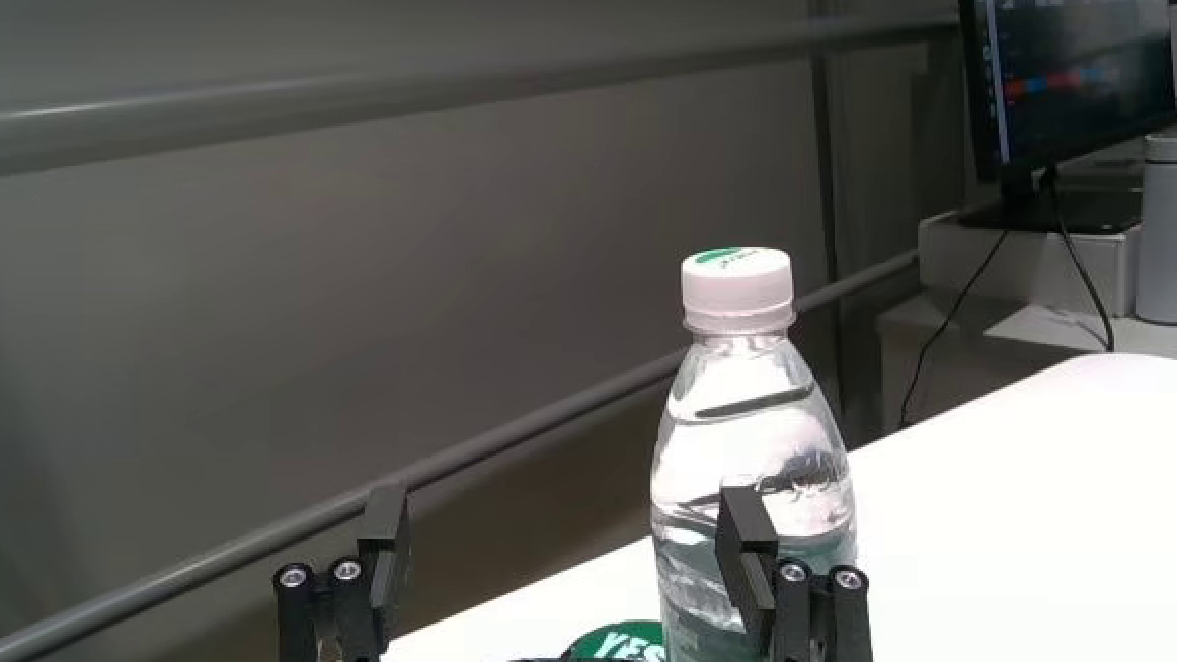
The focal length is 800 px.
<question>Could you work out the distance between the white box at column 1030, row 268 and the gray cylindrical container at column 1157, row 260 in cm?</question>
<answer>13.4 cm</answer>
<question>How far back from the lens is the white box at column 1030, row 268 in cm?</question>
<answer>100.8 cm</answer>
